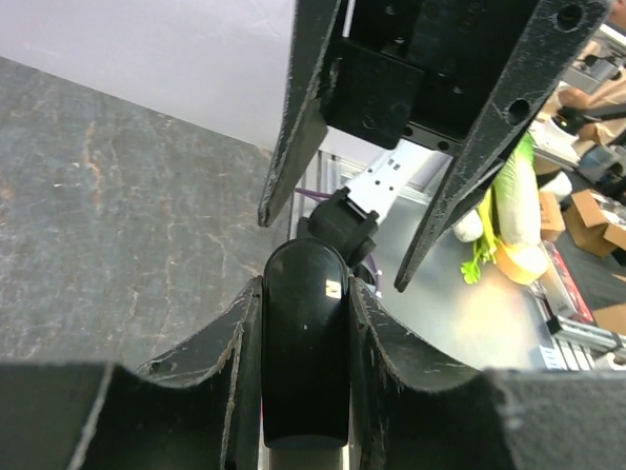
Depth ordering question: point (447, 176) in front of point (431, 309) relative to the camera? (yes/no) Yes.
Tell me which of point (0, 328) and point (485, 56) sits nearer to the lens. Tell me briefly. Of point (485, 56) and point (0, 328), the one nearer the lens is point (485, 56).
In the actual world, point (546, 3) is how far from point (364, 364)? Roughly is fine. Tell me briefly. The distance of point (546, 3) from point (364, 364) is about 130 millimetres.
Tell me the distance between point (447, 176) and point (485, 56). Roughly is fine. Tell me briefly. In the real scene, point (447, 176) and point (485, 56) are separated by 53 millimetres, point to point.
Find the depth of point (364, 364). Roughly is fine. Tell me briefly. Along the camera's viewing axis, point (364, 364) is 91 millimetres out.
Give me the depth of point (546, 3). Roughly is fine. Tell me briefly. The distance from the camera to point (546, 3) is 133 millimetres.
